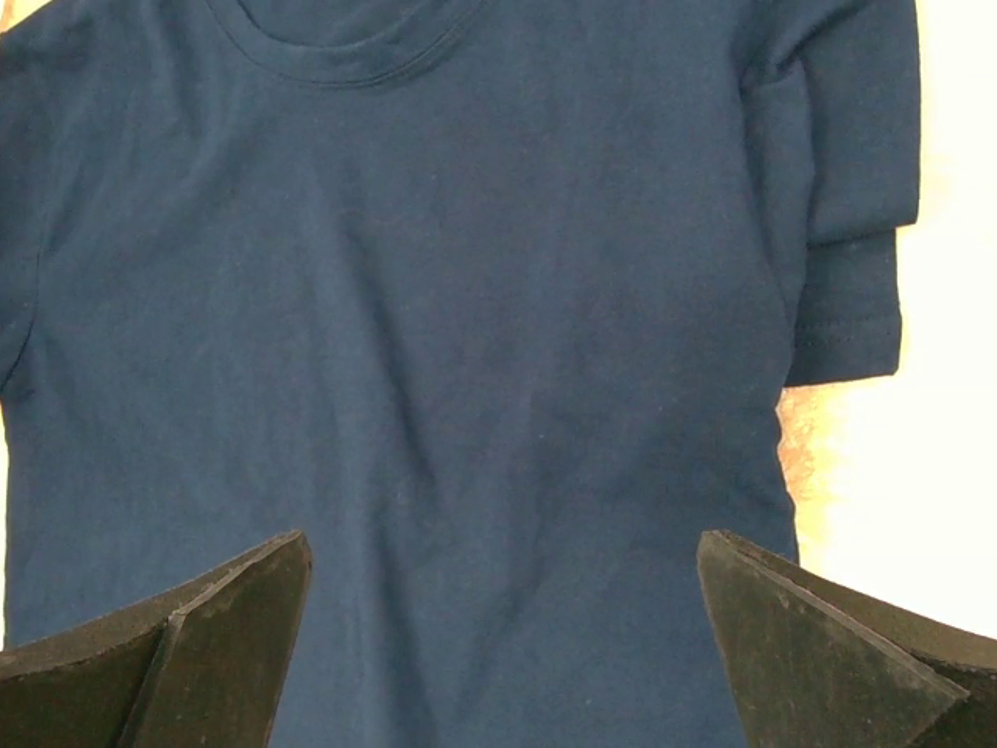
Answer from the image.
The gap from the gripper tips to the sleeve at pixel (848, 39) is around 8.2 inches.
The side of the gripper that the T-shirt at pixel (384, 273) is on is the left.
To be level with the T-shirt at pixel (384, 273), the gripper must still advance 6.8 inches.
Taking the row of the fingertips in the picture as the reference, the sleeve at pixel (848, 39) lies above it.
